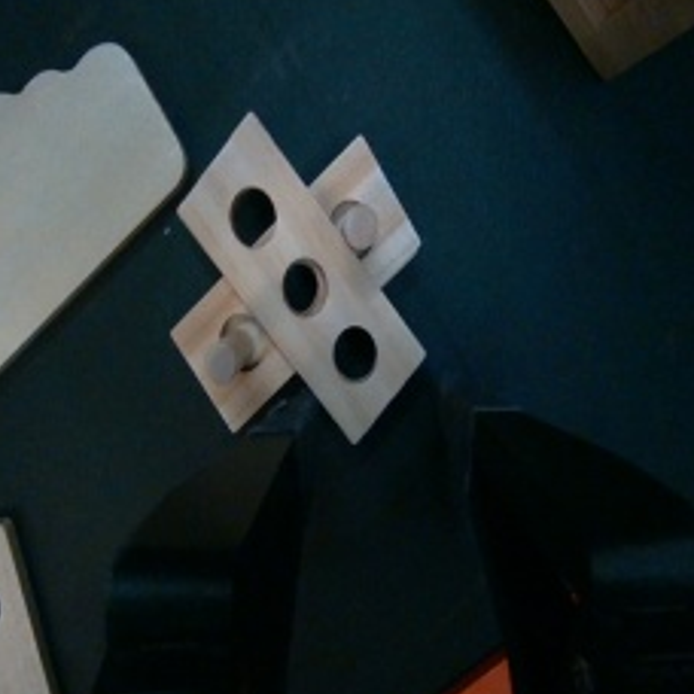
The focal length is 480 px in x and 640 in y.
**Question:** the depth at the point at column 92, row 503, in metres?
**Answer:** About 0.155 m

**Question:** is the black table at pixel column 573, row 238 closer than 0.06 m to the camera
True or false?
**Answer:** False

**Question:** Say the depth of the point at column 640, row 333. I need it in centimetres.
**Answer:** About 15.3 cm

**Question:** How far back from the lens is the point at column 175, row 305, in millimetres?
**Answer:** About 149 mm

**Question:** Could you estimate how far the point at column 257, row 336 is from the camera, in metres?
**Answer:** About 0.133 m

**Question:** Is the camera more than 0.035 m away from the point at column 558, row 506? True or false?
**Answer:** True

